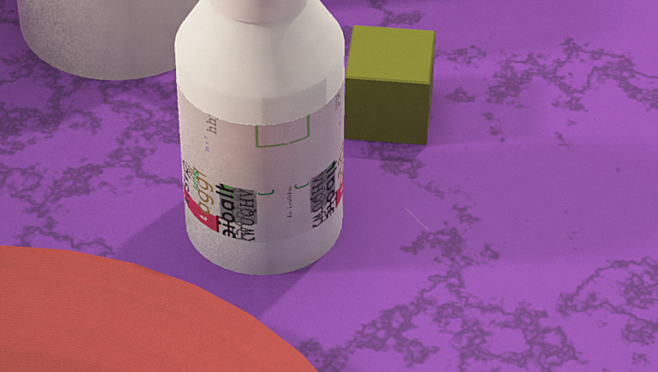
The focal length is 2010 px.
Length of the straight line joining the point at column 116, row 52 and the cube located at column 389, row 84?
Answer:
9.9 centimeters
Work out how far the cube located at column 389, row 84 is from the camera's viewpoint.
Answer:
66.0 centimeters
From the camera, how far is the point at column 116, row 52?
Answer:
69.2 centimeters
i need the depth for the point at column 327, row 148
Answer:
60.8 centimeters
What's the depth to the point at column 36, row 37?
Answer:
70.4 centimeters
